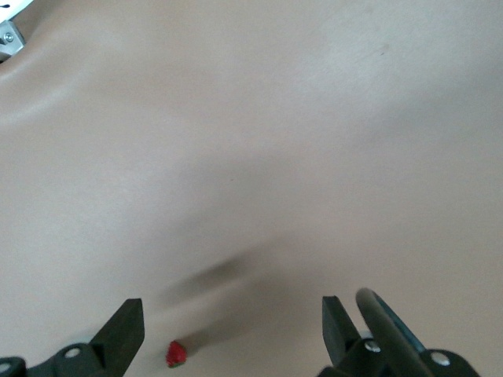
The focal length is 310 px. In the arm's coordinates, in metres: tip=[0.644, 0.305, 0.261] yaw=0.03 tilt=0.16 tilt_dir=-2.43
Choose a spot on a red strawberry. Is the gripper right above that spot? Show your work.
Red strawberry: at (177, 353)
Spot straight below the gripper: (267, 191)
Offset right in the image ≈ -0.145 m
Offset up in the image ≈ -0.266 m
Image right, in the arm's axes = (cos(yaw), sin(yaw)) = (cos(0.03), sin(0.03)) = (1.000, 0.030)
Image up, in the arm's axes = (-sin(yaw), cos(yaw)) = (-0.030, 1.000)
Move = offset right × image right + offset up × image up = -0.145 × (1.000, 0.030) + (-0.266) × (-0.030, 1.000) = (-0.137, -0.270) m
New position = tip + move = (0.644, 0.305) + (-0.137, -0.270) = (0.507, 0.035) m
Distance to move = √((-0.137)² + (-0.270)²) = 0.303 m
Lined up (within 0.02 m)? 0.303 ≥ 0.02, so no
